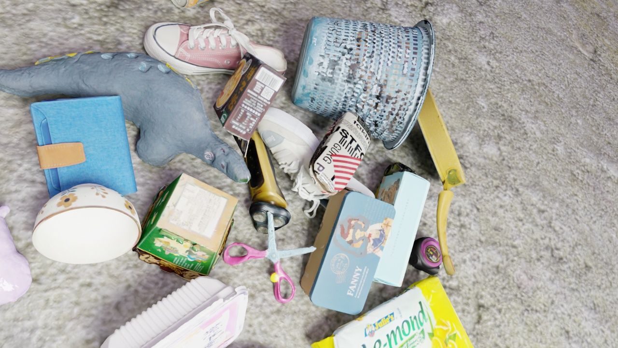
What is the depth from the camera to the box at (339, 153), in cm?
65.4
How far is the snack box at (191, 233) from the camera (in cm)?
57.6
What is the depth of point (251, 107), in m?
0.623
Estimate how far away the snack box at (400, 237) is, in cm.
69.7
